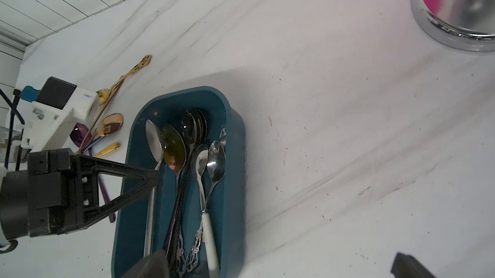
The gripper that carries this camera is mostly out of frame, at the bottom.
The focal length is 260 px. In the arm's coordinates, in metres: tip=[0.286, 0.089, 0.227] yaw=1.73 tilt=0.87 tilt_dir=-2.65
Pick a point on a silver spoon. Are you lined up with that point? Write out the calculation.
Silver spoon: at (154, 139)
Spot straight below the gripper: (348, 238)
Offset right in the picture ≈ -0.258 m
Offset up in the picture ≈ 0.119 m
Picture right, in the arm's axes = (cos(yaw), sin(yaw)) = (cos(1.73), sin(1.73)) = (-0.159, 0.987)
Picture up, in the arm's axes = (-sin(yaw), cos(yaw)) = (-0.987, -0.159)
Move = offset right × picture right + offset up × picture up = -0.258 × (-0.159, 0.987) + 0.119 × (-0.987, -0.159) = (-0.076, -0.274) m
Goal = tip + move = (0.286, 0.089) + (-0.076, -0.274) = (0.210, -0.185) m
Length of the move = √((-0.076)² + (-0.274)²) = 0.284 m
Lined up (within 0.02 m)? 0.284 ≥ 0.02, so no
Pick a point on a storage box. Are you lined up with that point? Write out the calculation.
Storage box: at (234, 195)
Spot straight below the gripper: (348, 238)
Offset right in the picture ≈ -0.122 m
Offset up in the picture ≈ 0.043 m
Picture right, in the arm's axes = (cos(yaw), sin(yaw)) = (cos(1.73), sin(1.73)) = (-0.159, 0.987)
Picture up, in the arm's axes = (-sin(yaw), cos(yaw)) = (-0.987, -0.159)
Move = offset right × picture right + offset up × picture up = -0.122 × (-0.159, 0.987) + 0.043 × (-0.987, -0.159) = (-0.023, -0.127) m
Goal = tip + move = (0.286, 0.089) + (-0.023, -0.127) = (0.263, -0.038) m
Length of the move = √((-0.023)² + (-0.127)²) = 0.129 m
Lined up (within 0.02 m)? 0.129 ≥ 0.02, so no
